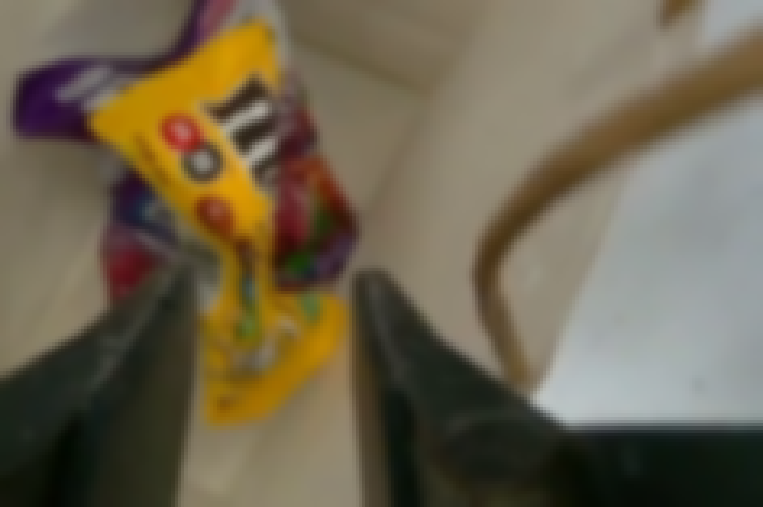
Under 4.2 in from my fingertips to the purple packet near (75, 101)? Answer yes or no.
No.
